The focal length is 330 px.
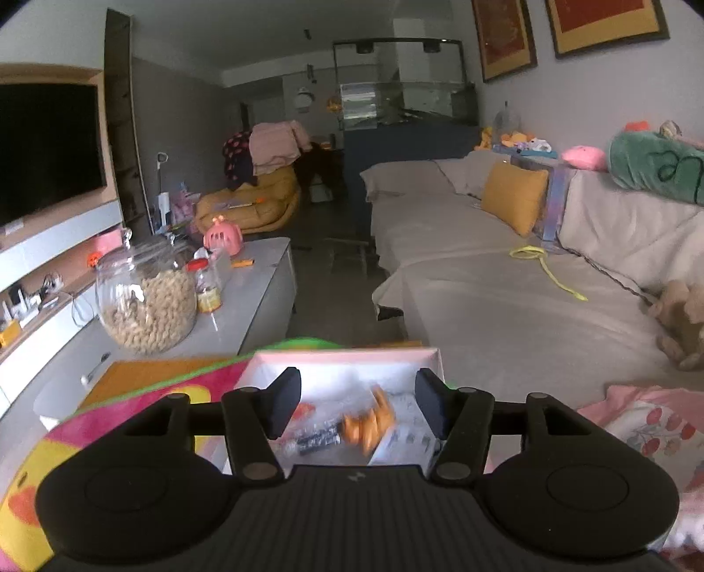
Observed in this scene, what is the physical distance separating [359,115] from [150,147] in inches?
88.21

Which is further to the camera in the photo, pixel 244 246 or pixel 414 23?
pixel 414 23

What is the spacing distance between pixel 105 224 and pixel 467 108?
9.630 feet

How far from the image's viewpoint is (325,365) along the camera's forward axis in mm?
325

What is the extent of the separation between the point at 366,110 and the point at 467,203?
1132 millimetres

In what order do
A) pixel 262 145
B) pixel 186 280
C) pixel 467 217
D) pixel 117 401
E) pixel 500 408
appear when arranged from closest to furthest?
pixel 500 408
pixel 117 401
pixel 186 280
pixel 467 217
pixel 262 145

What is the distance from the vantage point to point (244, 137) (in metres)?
2.317

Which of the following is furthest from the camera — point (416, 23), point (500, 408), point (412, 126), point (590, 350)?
point (416, 23)

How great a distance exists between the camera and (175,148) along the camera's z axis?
3099mm

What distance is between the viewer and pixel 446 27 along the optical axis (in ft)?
6.944

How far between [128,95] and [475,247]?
3.265 m

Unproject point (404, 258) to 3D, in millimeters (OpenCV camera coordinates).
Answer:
(148, -118, 1018)

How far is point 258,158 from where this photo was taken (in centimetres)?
226.6

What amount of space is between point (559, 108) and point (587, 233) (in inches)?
29.39

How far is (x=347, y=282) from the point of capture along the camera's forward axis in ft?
6.133

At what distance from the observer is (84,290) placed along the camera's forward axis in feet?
5.613

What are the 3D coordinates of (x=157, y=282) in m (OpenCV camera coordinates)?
(-0.469, -0.034, 0.672)

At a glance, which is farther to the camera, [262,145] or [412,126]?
[262,145]

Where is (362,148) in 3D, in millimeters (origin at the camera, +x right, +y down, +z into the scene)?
(36, -976, 2010)

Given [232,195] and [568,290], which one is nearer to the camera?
[568,290]

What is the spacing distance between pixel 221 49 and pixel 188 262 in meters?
4.411

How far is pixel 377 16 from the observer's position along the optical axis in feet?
9.607

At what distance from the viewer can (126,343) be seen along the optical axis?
0.626 metres
